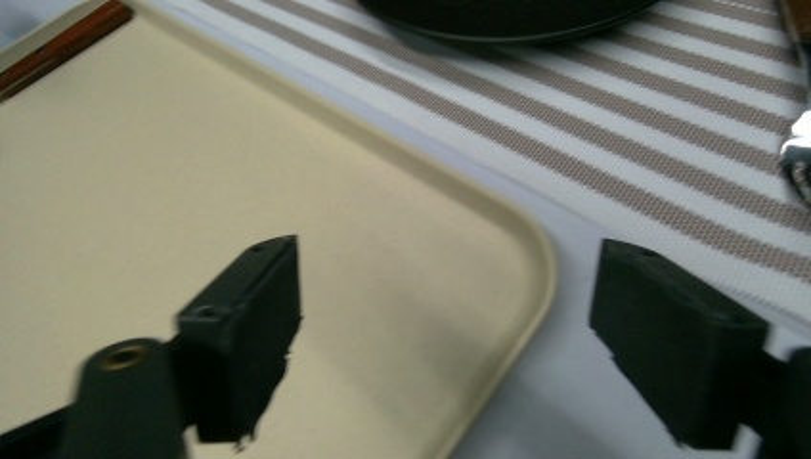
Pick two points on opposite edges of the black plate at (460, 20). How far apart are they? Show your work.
Physical span: about 11.7 cm
Edges: (387, 21), (624, 21)
Span in the image = 624 - 387 = 237 px
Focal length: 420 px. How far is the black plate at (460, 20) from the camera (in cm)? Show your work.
Depth = focal length * physical span / span in the image = 420 * 11.7 / 237 = 20.7 cm
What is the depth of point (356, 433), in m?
0.14
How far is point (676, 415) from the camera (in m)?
0.07
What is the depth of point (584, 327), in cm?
15.1
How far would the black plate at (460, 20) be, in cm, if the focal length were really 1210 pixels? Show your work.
Depth = focal length * physical span / span in the image = 1210 * 11.7 / 237 = 59.7 cm
